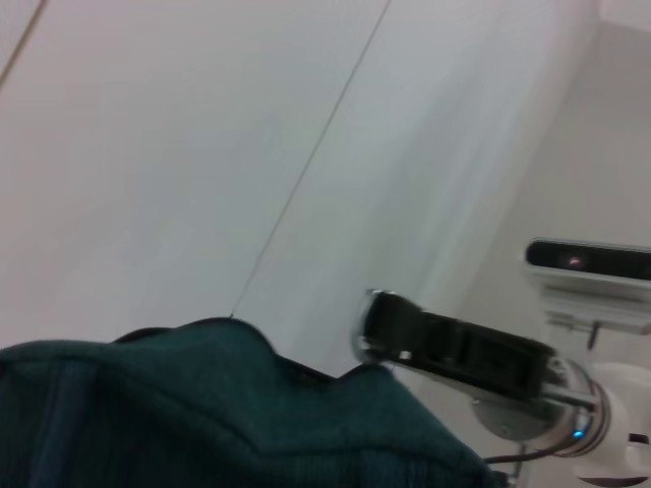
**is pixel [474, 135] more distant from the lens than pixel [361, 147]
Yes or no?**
Yes

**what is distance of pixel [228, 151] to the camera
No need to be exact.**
About 23 in

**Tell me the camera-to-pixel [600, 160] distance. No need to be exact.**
About 65 in

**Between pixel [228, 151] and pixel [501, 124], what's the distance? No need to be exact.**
About 34 in

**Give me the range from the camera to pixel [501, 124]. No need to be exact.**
About 52 in

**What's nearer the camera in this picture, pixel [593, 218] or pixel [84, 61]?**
Pixel [84, 61]

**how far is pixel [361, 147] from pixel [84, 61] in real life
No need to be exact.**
About 18 in

